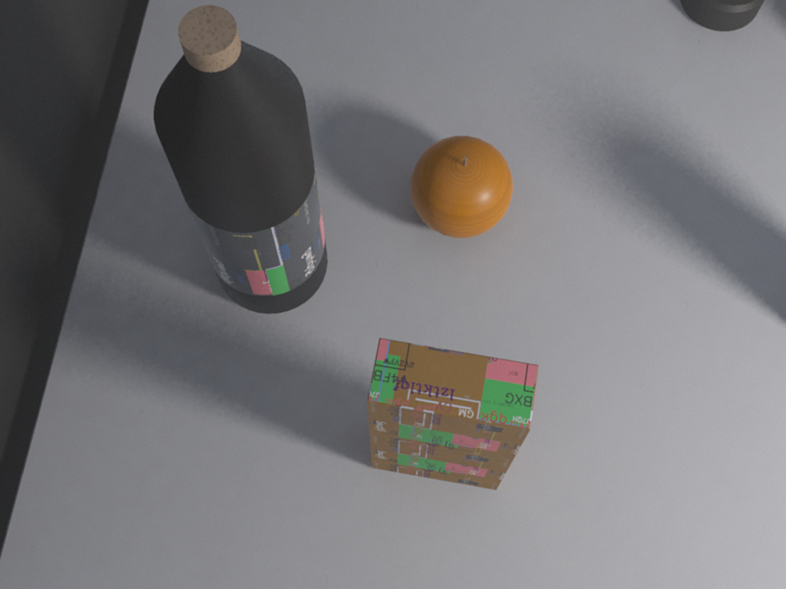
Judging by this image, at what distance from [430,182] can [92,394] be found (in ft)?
0.984

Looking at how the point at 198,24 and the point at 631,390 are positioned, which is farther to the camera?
the point at 631,390

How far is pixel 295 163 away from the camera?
24.21 inches

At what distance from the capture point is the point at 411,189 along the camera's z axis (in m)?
0.794

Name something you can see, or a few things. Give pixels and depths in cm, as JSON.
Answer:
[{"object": "box", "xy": [447, 412], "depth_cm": 57.8}]

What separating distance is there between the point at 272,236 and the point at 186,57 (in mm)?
163

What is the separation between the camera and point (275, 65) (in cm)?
58.6

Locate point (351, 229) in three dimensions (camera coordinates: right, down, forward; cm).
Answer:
(-3.3, -5.2, 83.0)

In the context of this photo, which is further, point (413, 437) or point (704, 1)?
point (704, 1)

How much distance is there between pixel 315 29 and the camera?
0.895 metres

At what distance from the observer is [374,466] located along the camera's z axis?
756mm

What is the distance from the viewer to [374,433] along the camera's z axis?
0.654 metres

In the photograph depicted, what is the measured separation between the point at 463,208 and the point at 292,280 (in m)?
0.137

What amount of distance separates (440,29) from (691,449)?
16.04 inches

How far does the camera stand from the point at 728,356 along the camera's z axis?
794 mm

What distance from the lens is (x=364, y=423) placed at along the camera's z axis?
774mm

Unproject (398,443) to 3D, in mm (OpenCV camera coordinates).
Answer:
(4, 96, 668)

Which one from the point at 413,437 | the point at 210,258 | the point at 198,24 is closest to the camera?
the point at 198,24
